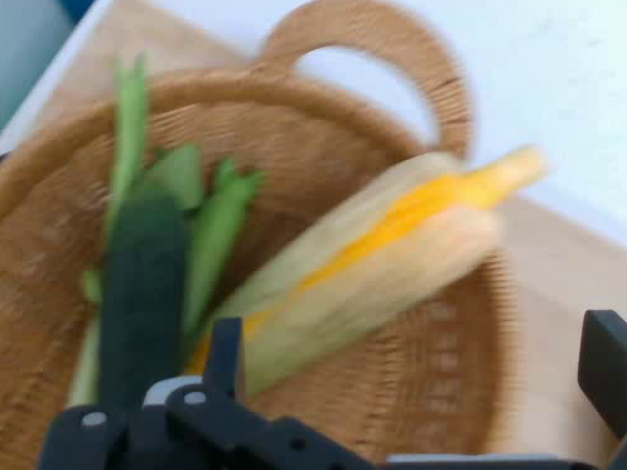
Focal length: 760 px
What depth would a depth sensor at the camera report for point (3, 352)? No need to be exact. 38 centimeters
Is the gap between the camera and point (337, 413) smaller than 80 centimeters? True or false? True
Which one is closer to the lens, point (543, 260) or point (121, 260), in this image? Point (121, 260)
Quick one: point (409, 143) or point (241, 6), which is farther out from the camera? Point (241, 6)
